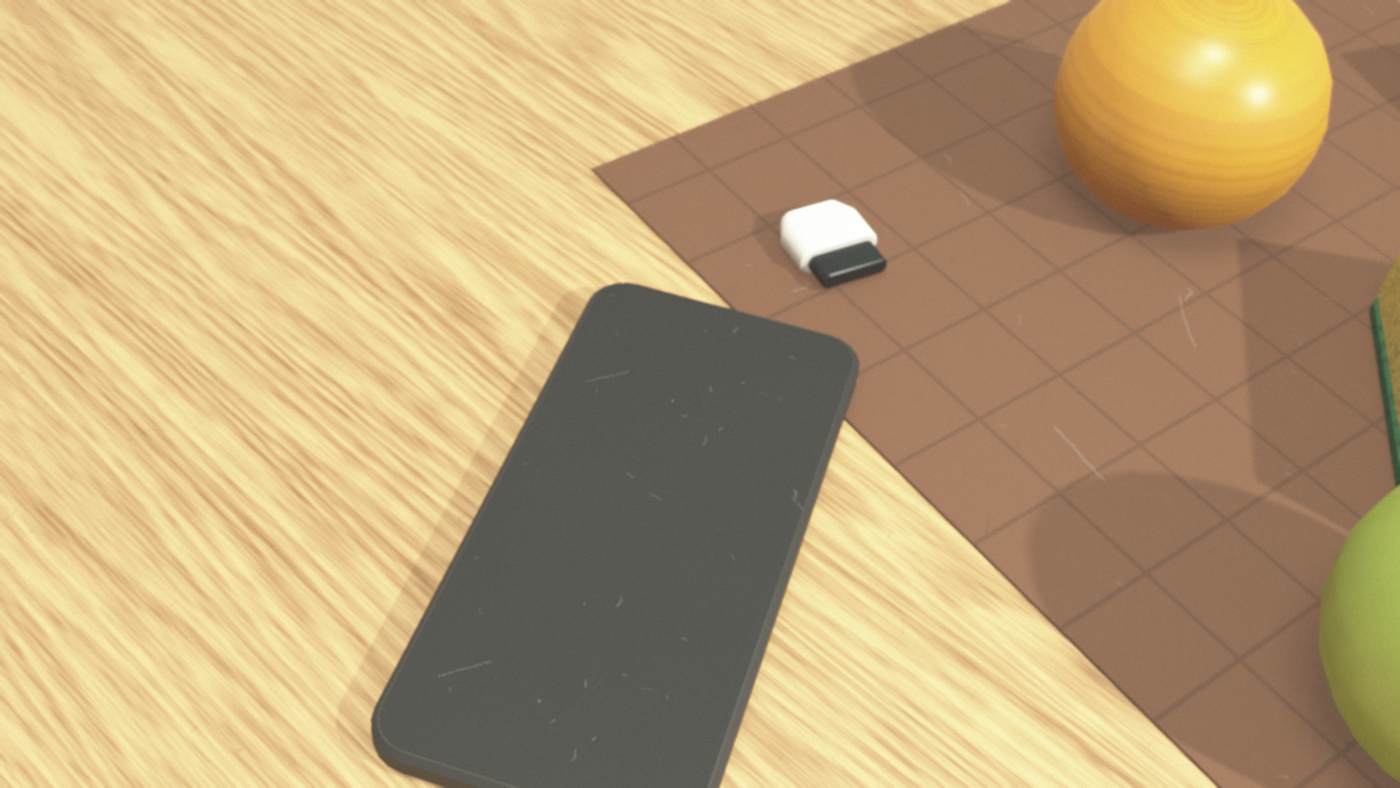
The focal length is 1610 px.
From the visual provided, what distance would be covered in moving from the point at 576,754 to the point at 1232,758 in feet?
0.491

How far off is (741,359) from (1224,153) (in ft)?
0.481

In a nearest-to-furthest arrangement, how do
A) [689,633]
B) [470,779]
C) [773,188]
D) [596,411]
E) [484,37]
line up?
[470,779] → [689,633] → [596,411] → [773,188] → [484,37]

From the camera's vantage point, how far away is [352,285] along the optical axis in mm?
455

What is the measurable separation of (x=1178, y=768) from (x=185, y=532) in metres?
0.241

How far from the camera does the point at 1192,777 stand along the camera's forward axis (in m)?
0.366

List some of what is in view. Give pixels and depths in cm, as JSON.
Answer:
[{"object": "plug", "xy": [831, 243], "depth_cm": 46.5}]

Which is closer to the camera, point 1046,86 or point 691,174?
point 691,174

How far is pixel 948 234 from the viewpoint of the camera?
486mm

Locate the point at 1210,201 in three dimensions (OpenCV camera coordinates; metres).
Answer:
(0.145, -0.055, 0.459)

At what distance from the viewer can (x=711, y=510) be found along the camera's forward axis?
39.7cm

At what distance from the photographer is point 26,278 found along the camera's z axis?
44.7 centimetres

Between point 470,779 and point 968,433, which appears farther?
point 968,433

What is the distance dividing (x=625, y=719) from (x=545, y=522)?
5.8 centimetres

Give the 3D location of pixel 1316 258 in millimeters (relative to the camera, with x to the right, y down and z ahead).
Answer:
(187, -41, 490)

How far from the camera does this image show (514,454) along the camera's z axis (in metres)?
0.404

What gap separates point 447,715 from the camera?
0.353 meters

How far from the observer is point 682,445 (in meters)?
0.410
